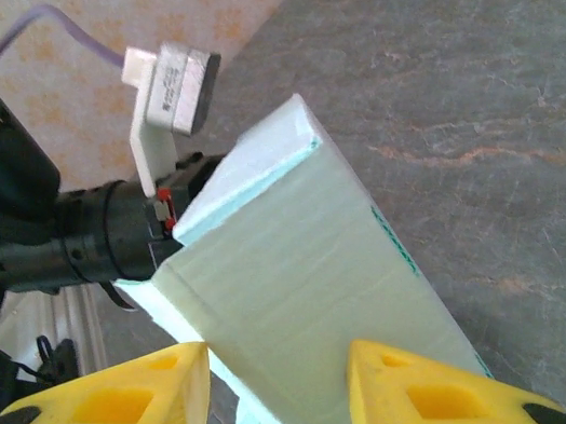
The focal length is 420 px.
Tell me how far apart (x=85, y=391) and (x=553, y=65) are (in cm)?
39.8

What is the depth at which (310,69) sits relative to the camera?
535 mm

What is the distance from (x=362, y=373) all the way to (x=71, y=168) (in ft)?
2.270

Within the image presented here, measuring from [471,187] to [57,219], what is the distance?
0.292 metres

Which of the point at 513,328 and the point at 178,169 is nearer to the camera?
the point at 178,169

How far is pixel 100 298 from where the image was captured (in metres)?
0.576

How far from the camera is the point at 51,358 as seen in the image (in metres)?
0.555

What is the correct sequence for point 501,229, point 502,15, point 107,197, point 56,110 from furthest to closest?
point 56,110 > point 502,15 > point 501,229 > point 107,197

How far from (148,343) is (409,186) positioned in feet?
1.081

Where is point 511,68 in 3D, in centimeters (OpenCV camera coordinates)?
(19.7, -12.4, 36.1)

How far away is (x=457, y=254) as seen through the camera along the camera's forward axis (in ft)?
1.035

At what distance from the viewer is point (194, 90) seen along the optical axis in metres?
0.198

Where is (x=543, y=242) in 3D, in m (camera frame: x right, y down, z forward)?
(0.175, 0.020, 0.285)

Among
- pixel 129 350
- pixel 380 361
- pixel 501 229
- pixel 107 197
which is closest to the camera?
pixel 380 361

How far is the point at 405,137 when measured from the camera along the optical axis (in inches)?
15.52

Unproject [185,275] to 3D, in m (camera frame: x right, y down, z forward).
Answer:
(-0.021, 0.013, 0.089)

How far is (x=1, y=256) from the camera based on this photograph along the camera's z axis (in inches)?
9.06

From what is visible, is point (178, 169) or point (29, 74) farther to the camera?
point (29, 74)

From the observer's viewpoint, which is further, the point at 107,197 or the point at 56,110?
the point at 56,110

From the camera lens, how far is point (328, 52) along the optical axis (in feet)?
1.734

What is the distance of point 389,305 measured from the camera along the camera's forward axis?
0.099 metres

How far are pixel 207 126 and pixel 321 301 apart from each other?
55.9cm

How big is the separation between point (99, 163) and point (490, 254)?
601 millimetres
